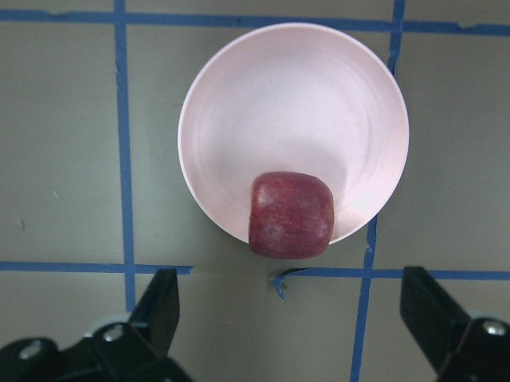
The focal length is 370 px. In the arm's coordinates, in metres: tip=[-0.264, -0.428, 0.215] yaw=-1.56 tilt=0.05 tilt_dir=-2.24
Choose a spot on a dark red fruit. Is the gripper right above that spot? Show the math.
Dark red fruit: pixel (292, 210)
Where the gripper would land: (274, 202)
Gap right in the image ≈ 0.013 m
Gap up in the image ≈ -0.006 m
Image right, in the arm's axes = (cos(yaw), sin(yaw)) = (cos(-1.56), sin(-1.56)) = (0.011, -1.000)
Image up, in the arm's axes = (-sin(yaw), cos(yaw)) = (1.000, 0.011)
Move = gap right × image right + gap up × image up = 0.013 × (0.011, -1.000) + (-0.006) × (1.000, 0.011) = (-0.006, -0.013) m
Goal = tip + move = (-0.264, -0.428) + (-0.006, -0.013) = (-0.270, -0.441) m
Distance to move = √((-0.006)² + (-0.013)²) = 0.014 m
Lined up (within 0.02 m)? 0.014 < 0.02, so yes
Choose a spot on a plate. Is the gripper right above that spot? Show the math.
Plate: pixel (295, 97)
Where the gripper would land: (274, 202)
Gap right in the image ≈ 0.022 m
Gap up in the image ≈ 0.077 m
Image right, in the arm's axes = (cos(yaw), sin(yaw)) = (cos(-1.56), sin(-1.56)) = (0.011, -1.000)
Image up, in the arm's axes = (-sin(yaw), cos(yaw)) = (1.000, 0.011)
Move = gap right × image right + gap up × image up = 0.022 × (0.011, -1.000) + 0.077 × (1.000, 0.011) = (0.077, -0.021) m
Goal = tip + move = (-0.264, -0.428) + (0.077, -0.021) = (-0.187, -0.449) m
Distance to move = √(0.077² + (-0.021)²) = 0.080 m
Lined up (within 0.02 m)? 0.080 ≥ 0.02, so no
